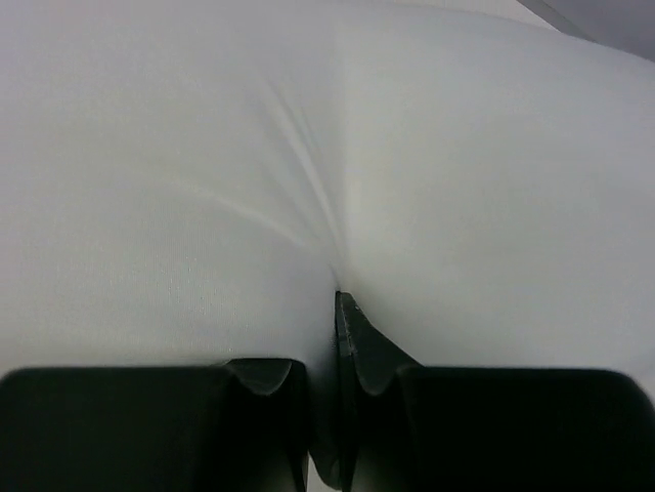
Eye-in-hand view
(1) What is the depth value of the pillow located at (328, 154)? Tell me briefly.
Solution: Measured from the camera, the pillow located at (328, 154) is 19 centimeters away.
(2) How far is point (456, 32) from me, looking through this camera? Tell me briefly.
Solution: The distance from the camera to point (456, 32) is 21 centimeters.
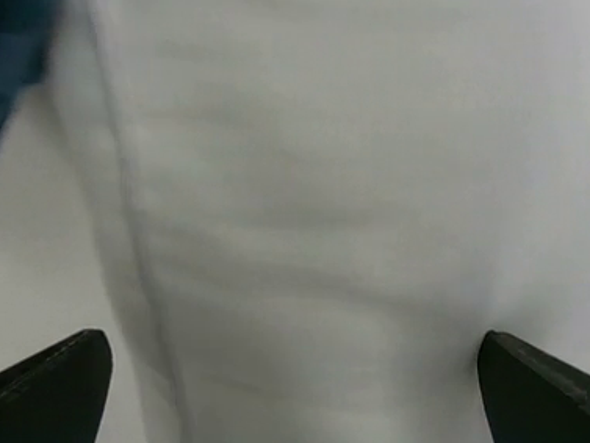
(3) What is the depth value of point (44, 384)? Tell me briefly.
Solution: Measured from the camera, point (44, 384) is 11 centimeters away.
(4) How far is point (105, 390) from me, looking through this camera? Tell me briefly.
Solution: The distance from the camera to point (105, 390) is 14 centimeters.
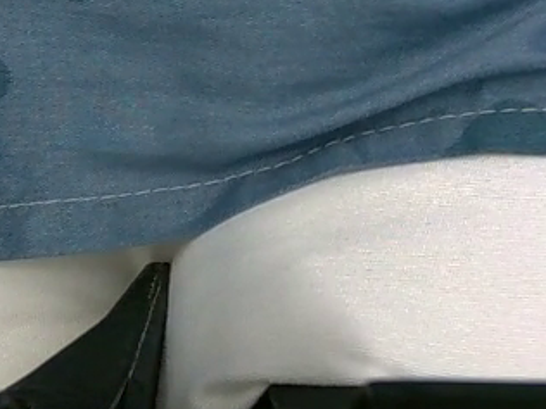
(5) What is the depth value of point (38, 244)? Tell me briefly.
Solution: Measured from the camera, point (38, 244) is 13 centimeters away.
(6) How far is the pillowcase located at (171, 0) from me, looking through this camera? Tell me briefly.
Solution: The distance from the camera to the pillowcase located at (171, 0) is 12 centimeters.
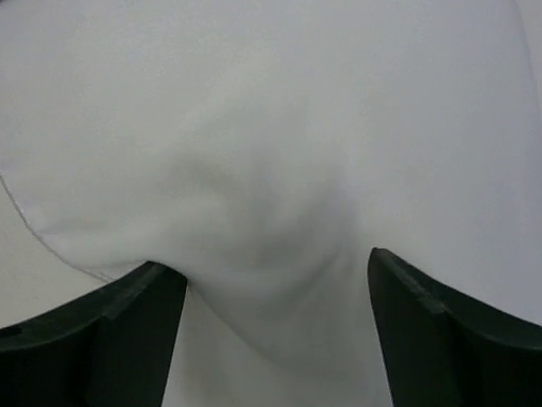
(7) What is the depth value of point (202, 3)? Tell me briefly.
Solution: Measured from the camera, point (202, 3) is 15 centimeters away.
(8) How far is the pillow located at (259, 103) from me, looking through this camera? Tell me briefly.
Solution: The distance from the camera to the pillow located at (259, 103) is 15 centimeters.
